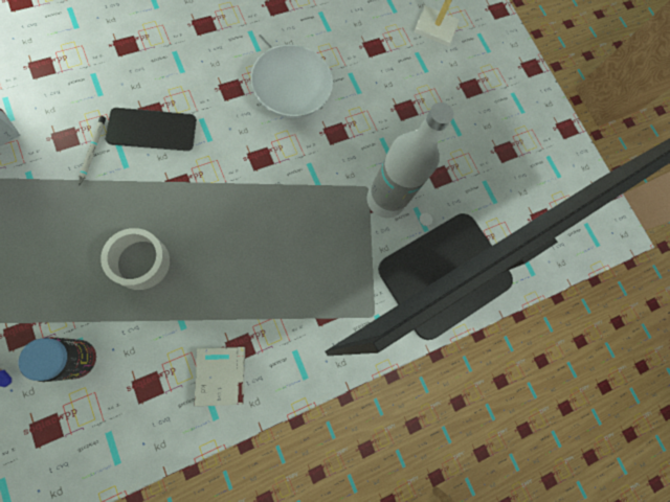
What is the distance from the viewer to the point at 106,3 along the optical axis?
33.80 inches

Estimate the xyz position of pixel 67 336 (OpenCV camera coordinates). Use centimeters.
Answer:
(-43.7, 13.9, 70.1)

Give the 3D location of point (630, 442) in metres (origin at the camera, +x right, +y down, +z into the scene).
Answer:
(1.145, 0.744, 1.662)

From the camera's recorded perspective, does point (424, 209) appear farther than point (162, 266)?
Yes

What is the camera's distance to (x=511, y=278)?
805 millimetres

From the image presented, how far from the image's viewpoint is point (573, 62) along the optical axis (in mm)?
2080

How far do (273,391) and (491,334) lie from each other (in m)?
1.226

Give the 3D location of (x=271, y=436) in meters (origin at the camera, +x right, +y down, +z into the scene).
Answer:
(-0.224, 0.658, 1.519)

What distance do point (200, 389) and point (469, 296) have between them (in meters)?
0.492

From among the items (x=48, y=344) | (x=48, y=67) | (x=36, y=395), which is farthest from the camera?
(x=48, y=67)

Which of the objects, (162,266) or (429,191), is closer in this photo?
(162,266)

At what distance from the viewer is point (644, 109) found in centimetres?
206.1

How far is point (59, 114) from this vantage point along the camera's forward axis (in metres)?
0.791

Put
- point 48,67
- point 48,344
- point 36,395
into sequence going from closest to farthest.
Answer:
point 48,344, point 36,395, point 48,67

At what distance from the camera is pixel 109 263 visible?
2.289ft

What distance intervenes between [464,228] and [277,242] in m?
0.354

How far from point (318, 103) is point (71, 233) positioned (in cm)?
50.6

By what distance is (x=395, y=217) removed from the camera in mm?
819

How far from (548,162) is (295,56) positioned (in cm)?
55.8

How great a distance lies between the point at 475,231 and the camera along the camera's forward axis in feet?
2.690

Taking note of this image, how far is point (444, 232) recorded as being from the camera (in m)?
0.812

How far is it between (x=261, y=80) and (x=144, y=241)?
0.378 m

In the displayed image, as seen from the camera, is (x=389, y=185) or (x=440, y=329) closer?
(x=389, y=185)
